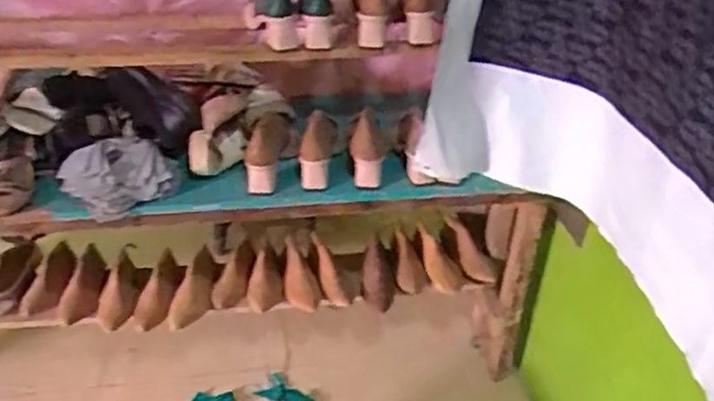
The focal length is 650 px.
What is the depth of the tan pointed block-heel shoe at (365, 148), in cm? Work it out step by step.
Edges: (363, 110), (375, 188)
Physical size across the line of sight ≈ 16.3 cm
Size in the image = √((375 - 363)² + (188 - 110)²) = 79 px
Depth = focal length × physical size / size in the image = 650 × 16.3 / 79 = 134.1 cm
